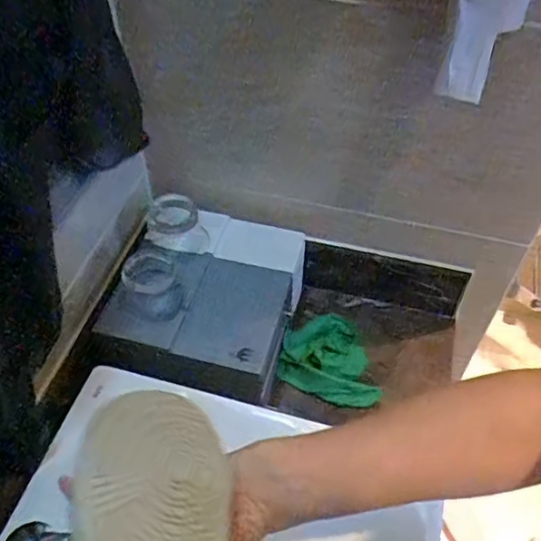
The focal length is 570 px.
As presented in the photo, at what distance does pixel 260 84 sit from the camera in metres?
0.69

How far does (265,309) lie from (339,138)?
24.6 cm

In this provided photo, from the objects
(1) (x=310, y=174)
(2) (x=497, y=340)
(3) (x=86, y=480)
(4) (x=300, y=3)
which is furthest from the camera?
(2) (x=497, y=340)

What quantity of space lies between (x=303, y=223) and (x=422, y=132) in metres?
0.22

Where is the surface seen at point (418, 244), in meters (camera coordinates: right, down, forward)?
(0.217, -0.038, 0.833)

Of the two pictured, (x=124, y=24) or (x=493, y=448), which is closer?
(x=493, y=448)

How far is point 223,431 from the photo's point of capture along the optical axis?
65.9cm

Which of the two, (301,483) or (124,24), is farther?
(124,24)

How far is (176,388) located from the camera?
0.67 m

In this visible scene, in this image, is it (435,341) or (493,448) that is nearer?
(493,448)

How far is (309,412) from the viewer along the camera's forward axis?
32.20 inches

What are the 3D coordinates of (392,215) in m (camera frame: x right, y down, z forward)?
(0.176, -0.079, 0.819)

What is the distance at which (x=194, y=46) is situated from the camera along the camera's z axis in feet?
2.21

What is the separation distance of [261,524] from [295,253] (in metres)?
0.54

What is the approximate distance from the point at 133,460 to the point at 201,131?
0.56 m

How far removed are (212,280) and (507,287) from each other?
1.507 feet

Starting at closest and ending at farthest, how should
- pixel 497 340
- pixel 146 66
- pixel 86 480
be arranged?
pixel 86 480 → pixel 146 66 → pixel 497 340

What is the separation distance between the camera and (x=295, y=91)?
694mm

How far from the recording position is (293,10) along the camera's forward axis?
0.57m

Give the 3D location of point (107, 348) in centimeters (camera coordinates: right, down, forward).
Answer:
(-20.1, 9.6, 70.4)

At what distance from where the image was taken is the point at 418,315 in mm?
904

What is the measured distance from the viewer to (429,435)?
0.40 m

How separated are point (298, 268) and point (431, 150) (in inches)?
10.68
